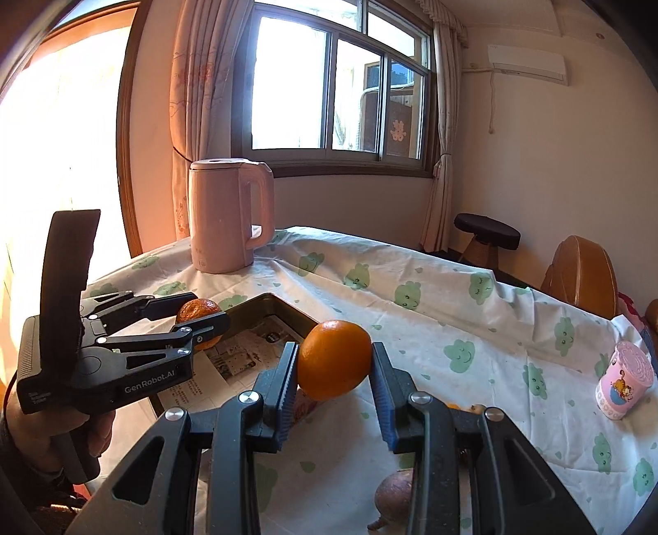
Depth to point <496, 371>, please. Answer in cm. 26.4 cm or so.
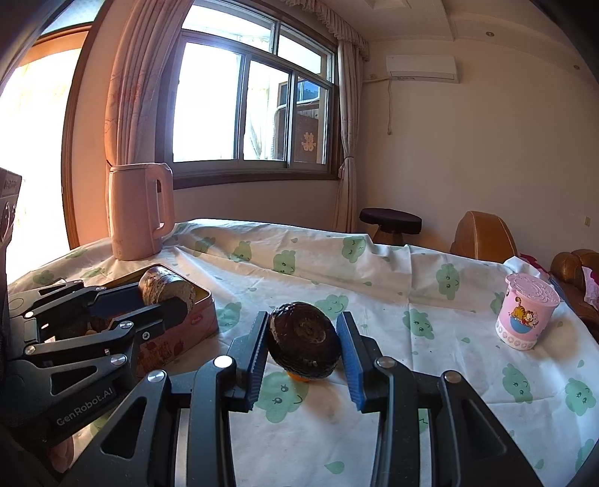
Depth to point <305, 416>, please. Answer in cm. 15.8 cm or so.
